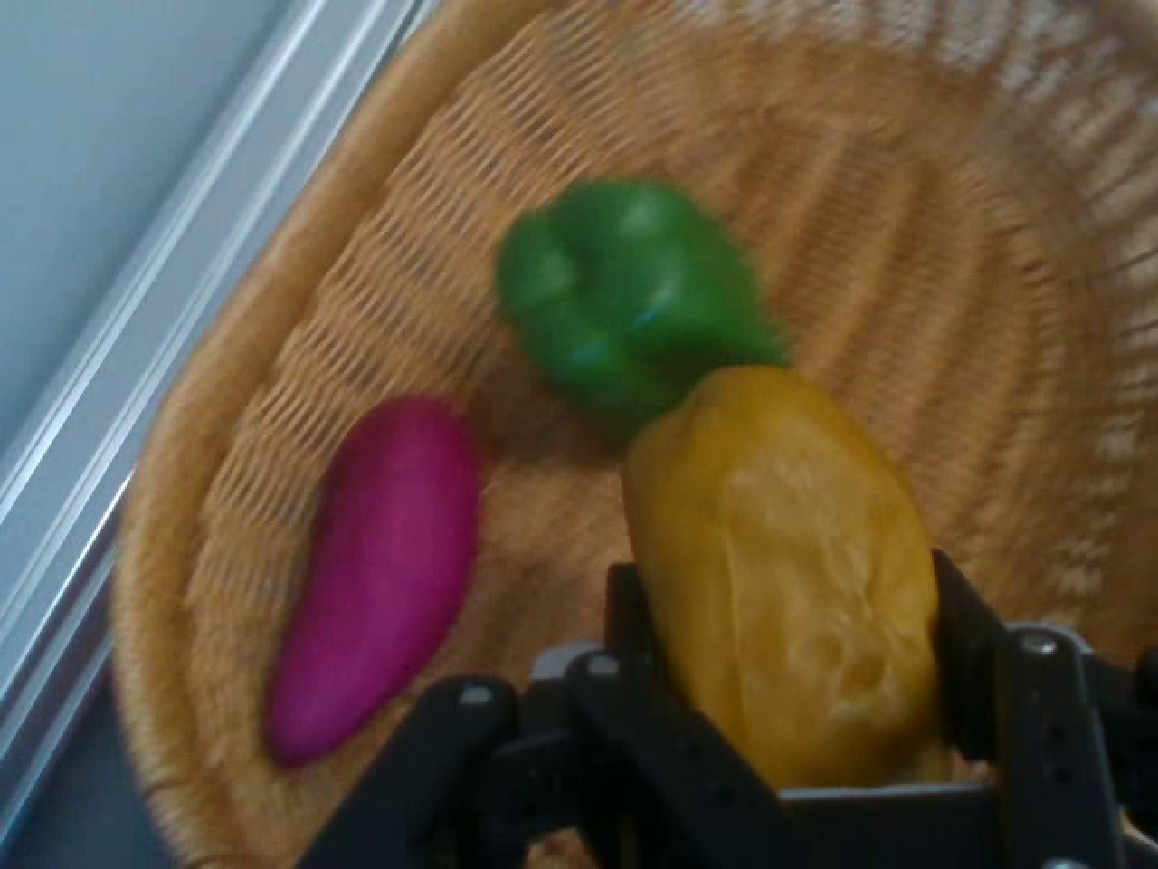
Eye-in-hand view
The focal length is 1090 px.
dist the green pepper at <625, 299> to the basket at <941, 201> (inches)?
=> My estimate is 5.3 inches.
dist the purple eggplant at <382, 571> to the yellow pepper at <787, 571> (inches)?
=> My estimate is 6.5 inches.
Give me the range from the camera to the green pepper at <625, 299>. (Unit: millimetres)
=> I'd say 292 millimetres.
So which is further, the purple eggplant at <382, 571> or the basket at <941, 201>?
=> The more distant is the basket.
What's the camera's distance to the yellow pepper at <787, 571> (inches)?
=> The yellow pepper at <787, 571> sits about 6.2 inches away.
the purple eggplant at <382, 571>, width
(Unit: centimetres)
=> Looks like 4.5 centimetres.
